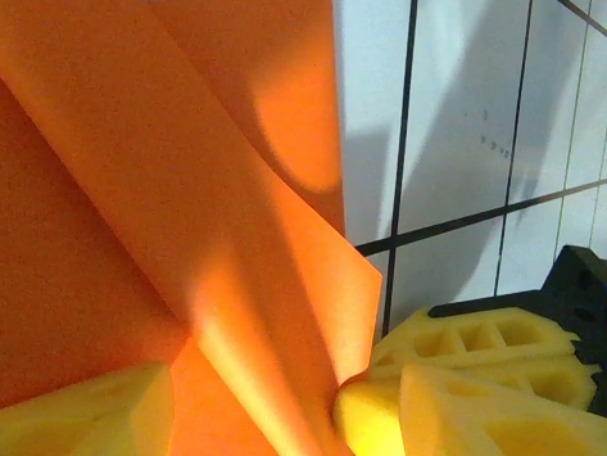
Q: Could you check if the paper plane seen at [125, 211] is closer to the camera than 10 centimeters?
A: yes
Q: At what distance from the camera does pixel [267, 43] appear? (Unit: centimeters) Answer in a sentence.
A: Measured from the camera, pixel [267, 43] is 10.1 centimeters away.
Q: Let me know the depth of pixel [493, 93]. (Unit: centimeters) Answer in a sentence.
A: The z-distance from the camera to pixel [493, 93] is 20.0 centimeters.
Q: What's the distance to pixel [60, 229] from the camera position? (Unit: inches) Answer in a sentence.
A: From the lens, pixel [60, 229] is about 3.0 inches away.
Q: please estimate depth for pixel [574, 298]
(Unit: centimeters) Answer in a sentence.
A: Pixel [574, 298] is at a depth of 16.9 centimeters.
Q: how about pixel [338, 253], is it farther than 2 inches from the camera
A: yes
